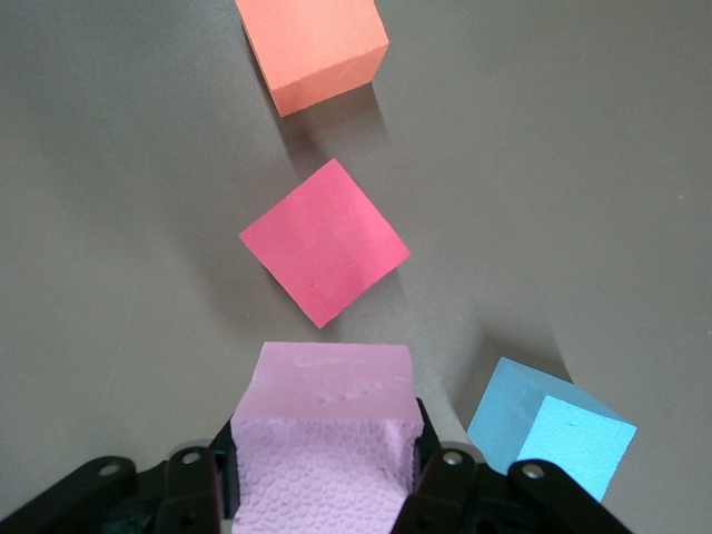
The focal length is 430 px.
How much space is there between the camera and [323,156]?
26.1cm

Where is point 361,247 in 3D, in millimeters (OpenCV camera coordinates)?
(1, -12, 212)

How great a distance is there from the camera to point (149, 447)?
0.904 ft

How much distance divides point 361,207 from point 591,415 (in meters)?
0.17

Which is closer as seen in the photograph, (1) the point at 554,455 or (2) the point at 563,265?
(1) the point at 554,455

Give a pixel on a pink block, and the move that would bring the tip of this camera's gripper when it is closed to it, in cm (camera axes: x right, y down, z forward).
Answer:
(324, 439), offset (0.0, -1.3, -3.7)

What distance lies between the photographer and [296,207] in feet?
0.67

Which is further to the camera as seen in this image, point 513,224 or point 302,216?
point 513,224

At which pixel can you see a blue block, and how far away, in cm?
(551, 435), 23.5 cm

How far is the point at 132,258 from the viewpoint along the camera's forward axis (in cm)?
25.9

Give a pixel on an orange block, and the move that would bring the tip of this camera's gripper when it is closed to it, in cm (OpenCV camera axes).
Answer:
(314, 50), offset (-1.1, -16.4, 3.3)

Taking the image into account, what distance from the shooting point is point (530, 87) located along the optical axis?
26.7 centimetres

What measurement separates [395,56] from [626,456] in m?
0.32

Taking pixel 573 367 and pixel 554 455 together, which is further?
pixel 573 367

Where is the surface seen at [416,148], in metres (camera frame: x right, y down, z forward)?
(0.035, -0.076, 0.266)

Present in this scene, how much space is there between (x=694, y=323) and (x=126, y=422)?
38.9cm

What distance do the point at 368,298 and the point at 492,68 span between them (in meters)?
0.16

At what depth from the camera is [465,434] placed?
0.30 m

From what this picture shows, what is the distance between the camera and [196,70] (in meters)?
0.25

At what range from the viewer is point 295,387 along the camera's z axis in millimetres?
142

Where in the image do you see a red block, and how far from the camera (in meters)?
(324, 240), 0.209 meters
